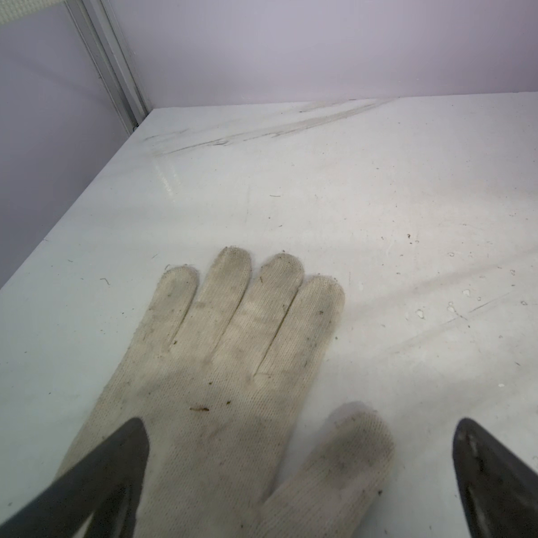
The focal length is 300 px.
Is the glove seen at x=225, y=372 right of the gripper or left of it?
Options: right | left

left

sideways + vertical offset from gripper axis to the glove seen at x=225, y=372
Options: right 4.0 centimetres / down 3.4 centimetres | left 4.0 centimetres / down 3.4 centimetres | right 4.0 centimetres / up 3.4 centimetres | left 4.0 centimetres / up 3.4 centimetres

left 4.0 centimetres / down 3.4 centimetres

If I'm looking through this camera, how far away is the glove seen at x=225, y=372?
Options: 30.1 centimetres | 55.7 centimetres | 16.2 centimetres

16.2 centimetres

